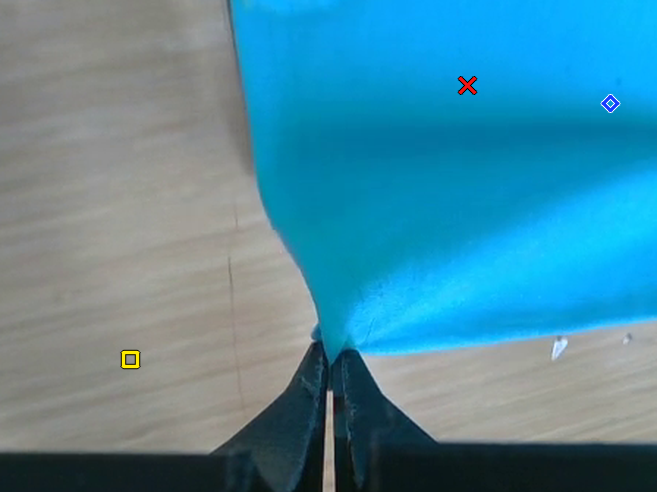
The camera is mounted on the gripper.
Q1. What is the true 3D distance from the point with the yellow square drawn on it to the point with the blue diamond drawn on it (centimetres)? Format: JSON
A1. {"value_cm": 22.5}

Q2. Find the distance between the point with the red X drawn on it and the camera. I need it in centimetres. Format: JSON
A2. {"value_cm": 20.9}

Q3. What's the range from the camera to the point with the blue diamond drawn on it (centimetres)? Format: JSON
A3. {"value_cm": 22.7}

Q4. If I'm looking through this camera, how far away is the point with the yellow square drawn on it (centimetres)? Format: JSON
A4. {"value_cm": 24.8}

